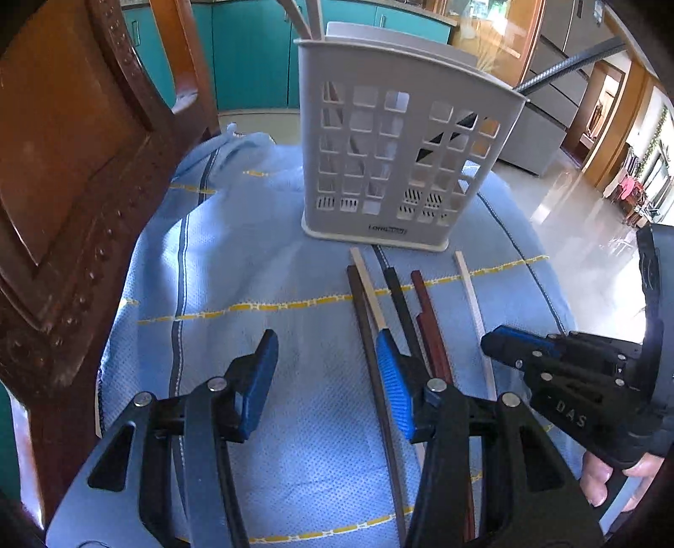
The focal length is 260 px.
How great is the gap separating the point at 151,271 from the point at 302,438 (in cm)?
17.1

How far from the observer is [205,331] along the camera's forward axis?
0.16 m

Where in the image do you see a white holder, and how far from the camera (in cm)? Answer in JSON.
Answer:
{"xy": [404, 160], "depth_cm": 15.2}

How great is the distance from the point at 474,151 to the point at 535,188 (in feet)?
6.01

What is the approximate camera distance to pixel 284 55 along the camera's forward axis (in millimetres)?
1003

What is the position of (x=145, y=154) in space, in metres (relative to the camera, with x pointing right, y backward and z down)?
(-0.121, -0.130, -0.078)

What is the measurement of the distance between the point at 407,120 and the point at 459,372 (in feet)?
0.55

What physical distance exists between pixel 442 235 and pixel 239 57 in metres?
1.47

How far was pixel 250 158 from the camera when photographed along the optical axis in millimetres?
266

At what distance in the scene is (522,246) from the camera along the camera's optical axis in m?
0.23

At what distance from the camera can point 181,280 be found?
0.18 metres

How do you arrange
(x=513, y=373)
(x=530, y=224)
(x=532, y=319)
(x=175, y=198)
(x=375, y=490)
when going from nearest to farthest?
1. (x=375, y=490)
2. (x=513, y=373)
3. (x=532, y=319)
4. (x=175, y=198)
5. (x=530, y=224)

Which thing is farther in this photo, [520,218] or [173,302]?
[520,218]

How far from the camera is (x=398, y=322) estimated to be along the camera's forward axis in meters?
0.18

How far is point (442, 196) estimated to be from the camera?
0.567ft

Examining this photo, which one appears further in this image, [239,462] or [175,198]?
[175,198]

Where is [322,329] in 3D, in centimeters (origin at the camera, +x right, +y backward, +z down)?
(-0.2, -16.9, 3.8)

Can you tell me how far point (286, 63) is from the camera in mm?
1045
